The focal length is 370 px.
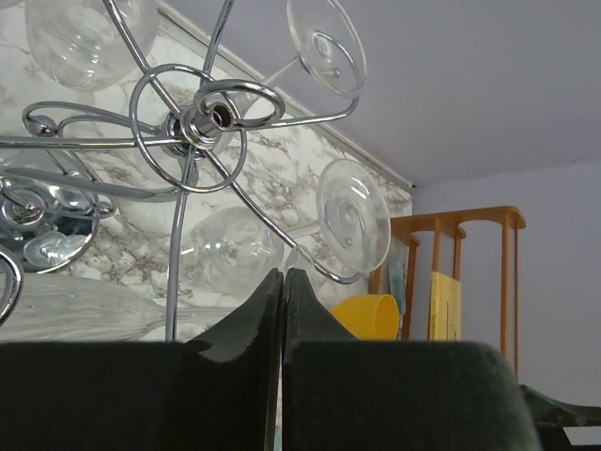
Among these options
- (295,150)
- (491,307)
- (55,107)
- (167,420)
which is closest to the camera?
(167,420)

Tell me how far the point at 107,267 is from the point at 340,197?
33.6 centimetres

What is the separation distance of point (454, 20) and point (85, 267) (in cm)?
56.3

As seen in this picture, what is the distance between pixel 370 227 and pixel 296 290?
0.414 ft

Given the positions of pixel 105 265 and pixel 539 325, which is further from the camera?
pixel 539 325

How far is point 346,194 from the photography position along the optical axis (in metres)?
0.22

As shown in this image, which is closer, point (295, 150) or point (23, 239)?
point (23, 239)

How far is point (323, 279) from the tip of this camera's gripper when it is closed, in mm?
585

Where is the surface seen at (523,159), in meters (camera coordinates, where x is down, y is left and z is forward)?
(-0.169, -0.522, 0.867)

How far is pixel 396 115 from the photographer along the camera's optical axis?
29.10 inches

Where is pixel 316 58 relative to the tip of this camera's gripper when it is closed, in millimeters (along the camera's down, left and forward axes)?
(-118, -15, 64)

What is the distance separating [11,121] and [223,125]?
1.149 ft

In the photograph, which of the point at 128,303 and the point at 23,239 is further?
the point at 128,303

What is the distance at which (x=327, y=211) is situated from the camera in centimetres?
20.7

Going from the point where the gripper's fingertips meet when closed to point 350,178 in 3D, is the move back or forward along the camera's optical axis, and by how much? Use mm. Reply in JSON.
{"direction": "forward", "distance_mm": 72}

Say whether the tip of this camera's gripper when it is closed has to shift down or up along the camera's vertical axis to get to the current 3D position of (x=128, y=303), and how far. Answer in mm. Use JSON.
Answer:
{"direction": "down", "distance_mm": 73}

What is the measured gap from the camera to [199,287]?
51.9 cm

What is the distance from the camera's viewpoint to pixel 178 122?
0.15 metres

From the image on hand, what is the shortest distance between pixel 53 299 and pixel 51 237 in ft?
0.25

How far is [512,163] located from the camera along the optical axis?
89.5cm

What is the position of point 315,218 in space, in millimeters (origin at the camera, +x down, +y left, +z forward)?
(-24, -22, 725)

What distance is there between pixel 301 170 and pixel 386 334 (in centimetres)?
33.5

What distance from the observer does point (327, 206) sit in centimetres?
20.7

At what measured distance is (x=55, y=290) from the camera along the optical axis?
39.9cm

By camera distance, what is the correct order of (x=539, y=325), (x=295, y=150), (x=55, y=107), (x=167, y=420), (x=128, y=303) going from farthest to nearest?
(x=539, y=325)
(x=295, y=150)
(x=128, y=303)
(x=55, y=107)
(x=167, y=420)

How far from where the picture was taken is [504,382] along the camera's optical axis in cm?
3.2

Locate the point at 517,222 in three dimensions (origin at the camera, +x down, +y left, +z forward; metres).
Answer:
(-0.016, -0.427, 0.729)
